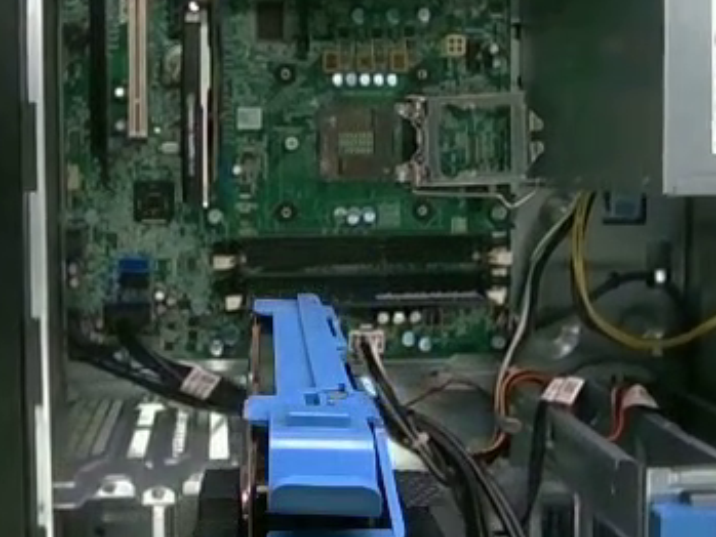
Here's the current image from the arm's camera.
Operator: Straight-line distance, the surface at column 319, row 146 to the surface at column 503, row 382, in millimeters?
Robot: 161
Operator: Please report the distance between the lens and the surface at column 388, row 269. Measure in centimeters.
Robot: 44.8
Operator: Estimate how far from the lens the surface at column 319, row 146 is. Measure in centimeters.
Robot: 43.8
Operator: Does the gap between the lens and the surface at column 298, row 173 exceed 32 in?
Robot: No
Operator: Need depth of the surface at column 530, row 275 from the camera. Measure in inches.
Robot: 18.3
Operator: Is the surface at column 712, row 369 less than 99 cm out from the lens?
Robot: Yes
